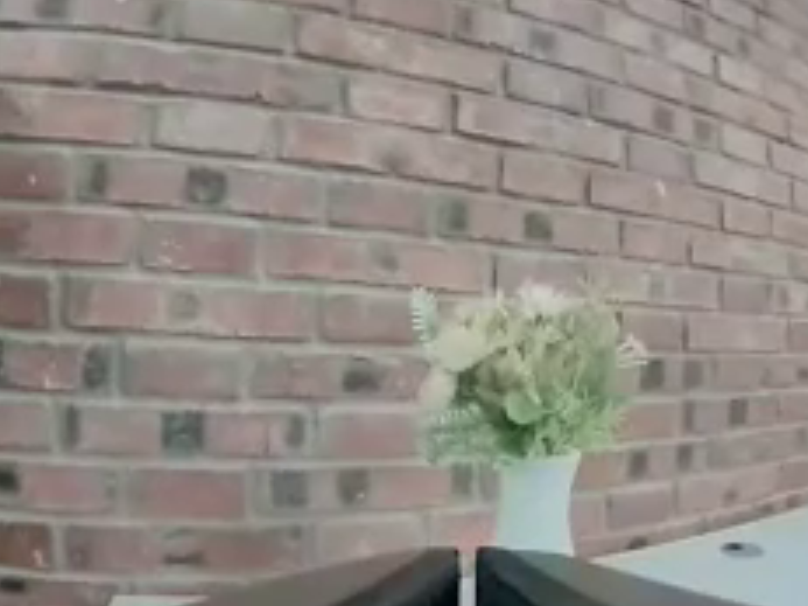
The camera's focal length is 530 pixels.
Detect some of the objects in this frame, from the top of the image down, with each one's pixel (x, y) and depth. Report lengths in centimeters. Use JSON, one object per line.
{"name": "flower bouquet", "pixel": [529, 380], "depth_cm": 32.7}
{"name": "white vase", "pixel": [533, 509], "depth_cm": 35.2}

